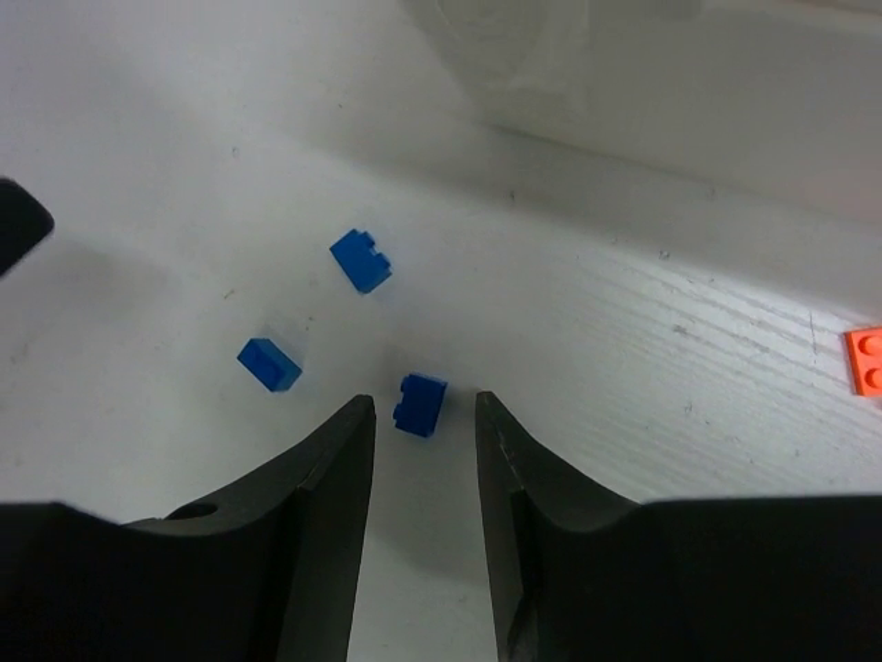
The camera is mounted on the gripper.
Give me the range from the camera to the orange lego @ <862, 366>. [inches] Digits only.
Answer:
5.1
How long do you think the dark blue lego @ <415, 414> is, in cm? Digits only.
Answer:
1.6
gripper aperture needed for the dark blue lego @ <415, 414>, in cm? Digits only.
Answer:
1.1
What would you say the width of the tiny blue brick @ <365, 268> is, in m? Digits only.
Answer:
0.011
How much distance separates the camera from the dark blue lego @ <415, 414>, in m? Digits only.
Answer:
0.150
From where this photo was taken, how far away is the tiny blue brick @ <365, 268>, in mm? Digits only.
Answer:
155
